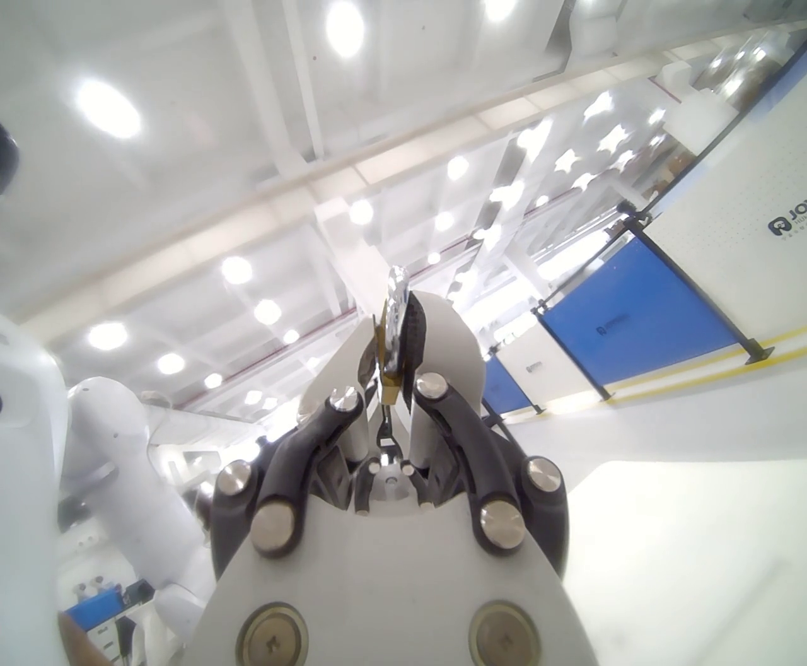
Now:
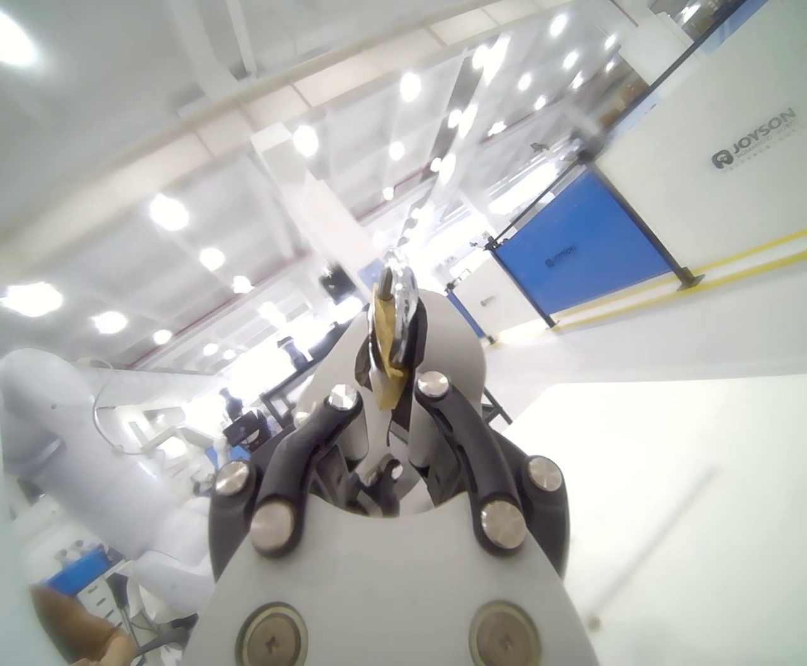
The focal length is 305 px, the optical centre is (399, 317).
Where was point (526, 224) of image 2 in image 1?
[574, 290]
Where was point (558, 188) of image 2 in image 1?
[607, 254]
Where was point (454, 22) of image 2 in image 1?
[500, 110]
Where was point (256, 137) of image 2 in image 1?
[318, 209]
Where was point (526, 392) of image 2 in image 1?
[576, 469]
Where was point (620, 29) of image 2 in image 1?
[663, 107]
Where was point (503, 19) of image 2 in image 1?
[546, 105]
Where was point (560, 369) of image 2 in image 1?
[617, 448]
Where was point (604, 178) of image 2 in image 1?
[655, 245]
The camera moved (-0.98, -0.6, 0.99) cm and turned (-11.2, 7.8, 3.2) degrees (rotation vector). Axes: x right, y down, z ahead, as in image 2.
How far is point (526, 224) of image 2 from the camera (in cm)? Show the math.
In image 1: (574, 290)
Lens distortion: small
Without the rotation = (574, 290) rotated by (11.2, -7.8, -3.2) degrees = (525, 223)
Disparity in x = 525 - 526 = -1 px, too small to triangulate
Depth by eye ≈ 267.4 cm
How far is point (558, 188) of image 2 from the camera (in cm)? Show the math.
In image 1: (607, 254)
Lens distortion: small
Without the rotation = (607, 254) rotated by (11.2, -7.8, -3.2) degrees = (556, 186)
Disparity in x = 556 - 558 = -2 px, too small to triangulate
Depth by eye ≈ 225.6 cm
